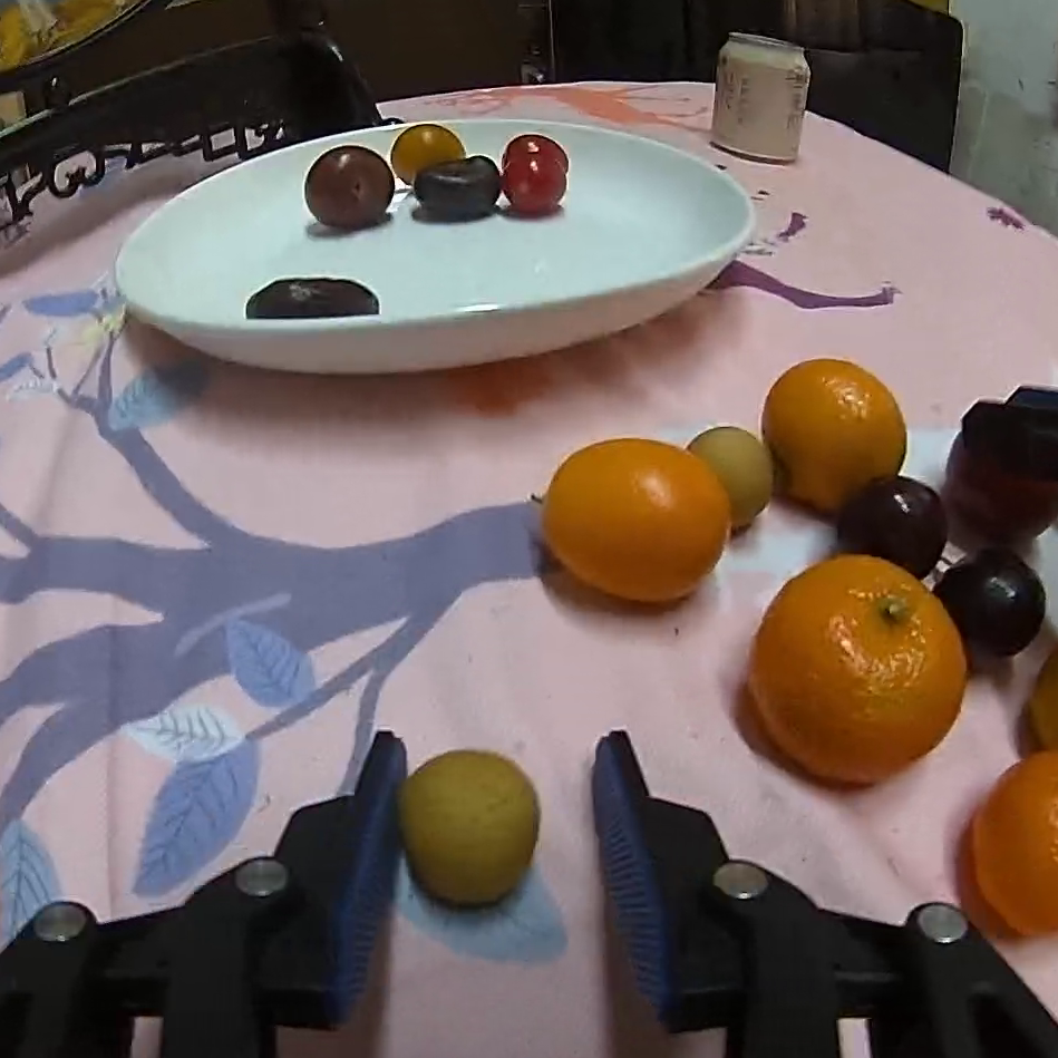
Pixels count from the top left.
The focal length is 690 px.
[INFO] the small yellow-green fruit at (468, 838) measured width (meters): 0.023
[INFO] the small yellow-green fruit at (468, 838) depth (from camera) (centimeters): 10.4
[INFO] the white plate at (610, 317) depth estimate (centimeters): 18.1
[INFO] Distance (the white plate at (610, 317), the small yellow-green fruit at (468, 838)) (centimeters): 14.2
